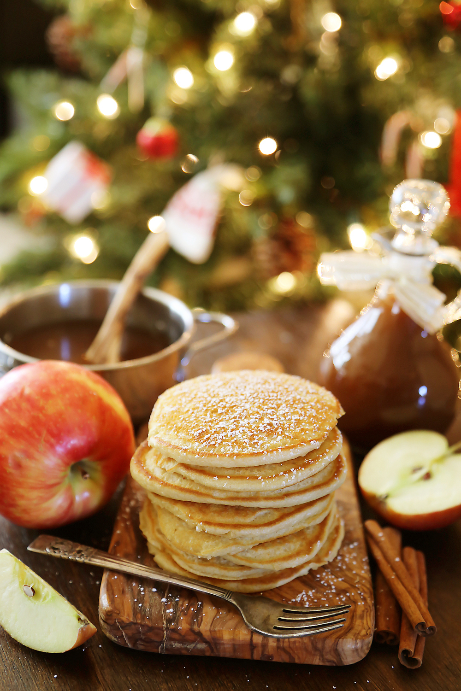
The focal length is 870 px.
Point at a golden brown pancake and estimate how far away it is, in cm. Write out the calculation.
Location: (233, 498)
Edge pixels: (132, 475), (337, 488)
Size in the image = √((337 - 132)² + (488 - 475)²) = 205 px
Real size ≈ 10.2 cm
Distance = focal length × real size / size in the image = 870 × 10.2 / 205 = 43.3 cm
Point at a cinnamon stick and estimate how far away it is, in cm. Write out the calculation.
Location: (387, 600)
Edge pixels: (385, 642), (390, 528)
Size in the image = √((390 - 385)² + (642 - 528)²) = 114 px
Real size ≈ 5.8 cm
Distance = focal length × real size / size in the image = 870 × 5.8 / 114 = 44.3 cm
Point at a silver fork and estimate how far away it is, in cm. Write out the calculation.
Location: (245, 604)
Edge pixels: (35, 540), (339, 626)
Size in the image = √((339 - 35)² + (626 - 540)²) = 316 px
Real size ≈ 15.5 cm
Distance = focal length × real size / size in the image = 870 × 15.5 / 316 = 42.7 cm
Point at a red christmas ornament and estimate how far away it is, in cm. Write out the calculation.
Location: (158, 139)
Edge pixels: (142, 127), (177, 151)
Size in the image = √((177 - 142)² + (151 - 127)²) = 42 px
Real size ≈ 4.6 cm
Distance = focal length × real size / size in the image = 870 × 4.6 / 42 = 95.3 cm
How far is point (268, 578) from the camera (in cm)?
44.1
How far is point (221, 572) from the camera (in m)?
0.433
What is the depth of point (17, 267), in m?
1.136
